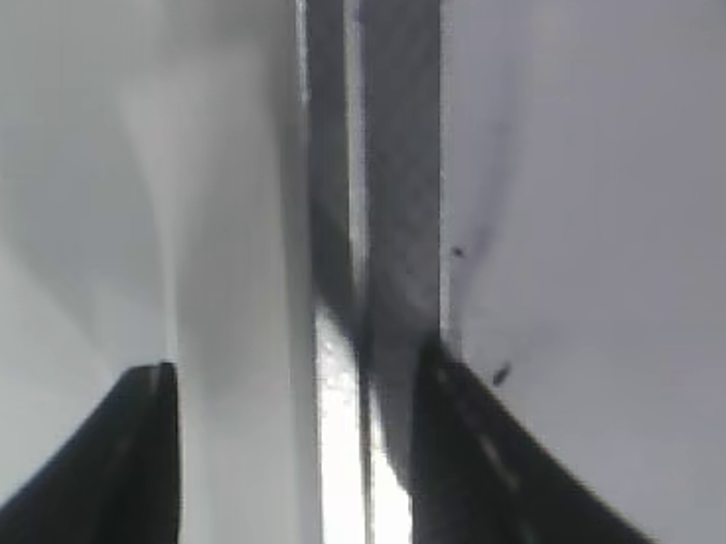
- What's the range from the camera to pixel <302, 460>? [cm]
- 12.8cm
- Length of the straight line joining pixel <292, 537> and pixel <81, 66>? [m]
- 0.069m
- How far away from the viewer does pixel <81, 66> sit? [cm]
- 10.3cm
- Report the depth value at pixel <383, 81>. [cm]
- 10.4cm
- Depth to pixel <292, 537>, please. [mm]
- 134mm
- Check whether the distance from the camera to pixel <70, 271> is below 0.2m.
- yes
